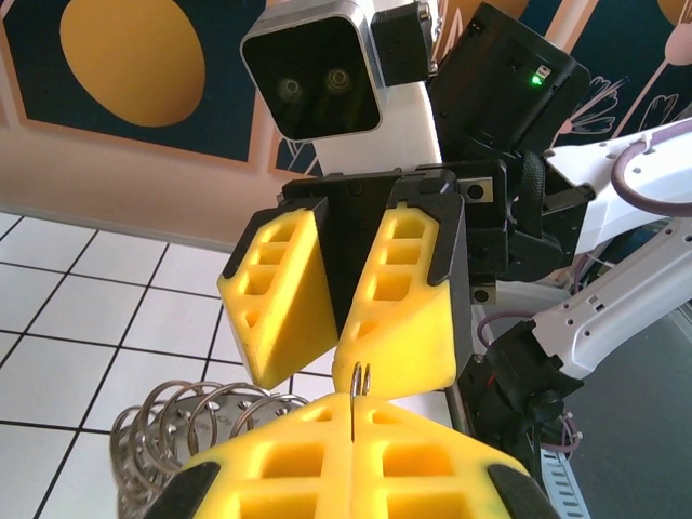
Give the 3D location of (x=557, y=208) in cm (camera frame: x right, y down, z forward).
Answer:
(12.8, -3.2, 25.4)

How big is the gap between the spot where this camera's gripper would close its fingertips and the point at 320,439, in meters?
0.023

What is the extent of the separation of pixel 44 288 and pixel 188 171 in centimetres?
25.1

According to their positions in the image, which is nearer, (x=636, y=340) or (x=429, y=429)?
(x=429, y=429)

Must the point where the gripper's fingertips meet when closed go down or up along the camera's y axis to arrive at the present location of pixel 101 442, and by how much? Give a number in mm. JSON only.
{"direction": "down", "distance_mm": 138}

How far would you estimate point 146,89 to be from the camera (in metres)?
0.575

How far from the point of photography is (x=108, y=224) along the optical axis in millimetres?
642

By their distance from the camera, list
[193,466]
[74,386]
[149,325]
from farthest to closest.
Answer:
[149,325] > [74,386] > [193,466]

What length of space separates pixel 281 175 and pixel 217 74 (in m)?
0.167

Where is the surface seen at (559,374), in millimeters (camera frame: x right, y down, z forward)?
(212, 111, 418)

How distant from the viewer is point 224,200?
0.684 metres

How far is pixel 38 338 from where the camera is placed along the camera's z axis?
1.532ft

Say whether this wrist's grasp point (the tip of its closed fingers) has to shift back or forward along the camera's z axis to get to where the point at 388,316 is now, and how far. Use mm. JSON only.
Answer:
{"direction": "forward", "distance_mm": 18}

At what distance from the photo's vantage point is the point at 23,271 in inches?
20.81

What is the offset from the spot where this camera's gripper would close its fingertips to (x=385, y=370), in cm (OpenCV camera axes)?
(0.9, -0.6, 1.8)

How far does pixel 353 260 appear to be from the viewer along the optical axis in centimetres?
18.5

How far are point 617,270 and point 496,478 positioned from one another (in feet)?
1.375

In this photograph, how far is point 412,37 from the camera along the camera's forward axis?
0.136 m

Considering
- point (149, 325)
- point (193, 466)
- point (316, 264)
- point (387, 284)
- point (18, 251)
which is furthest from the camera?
point (18, 251)

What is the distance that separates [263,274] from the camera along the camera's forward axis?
0.459 ft

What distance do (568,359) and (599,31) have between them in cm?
42.6

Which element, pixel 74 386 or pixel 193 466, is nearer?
pixel 193 466

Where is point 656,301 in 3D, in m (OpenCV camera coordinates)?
(0.276, 0.035, 0.373)

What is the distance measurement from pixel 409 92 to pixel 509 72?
0.075 meters

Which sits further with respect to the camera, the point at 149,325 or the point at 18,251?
the point at 18,251

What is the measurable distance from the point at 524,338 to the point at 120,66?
23.58 inches

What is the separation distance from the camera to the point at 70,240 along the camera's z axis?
589 millimetres
